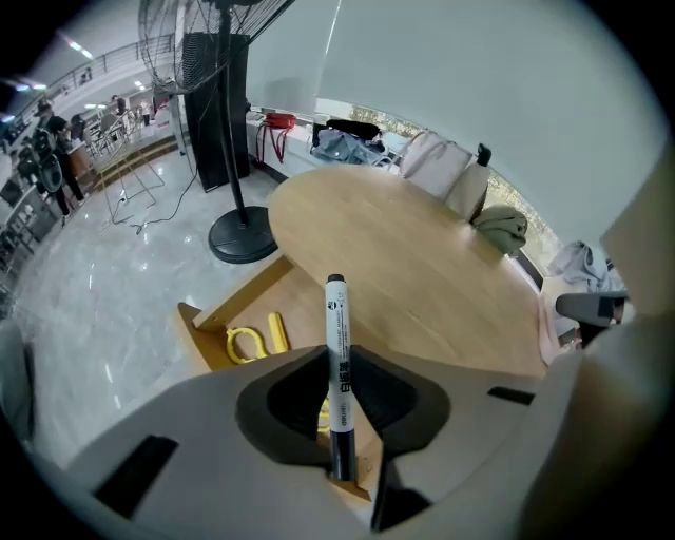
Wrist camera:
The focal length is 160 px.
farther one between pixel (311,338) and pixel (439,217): pixel (439,217)
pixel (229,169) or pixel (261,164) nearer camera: pixel (229,169)
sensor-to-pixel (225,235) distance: 68.7 centimeters
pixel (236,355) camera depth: 21.2 centimeters
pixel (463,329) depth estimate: 19.2 centimeters
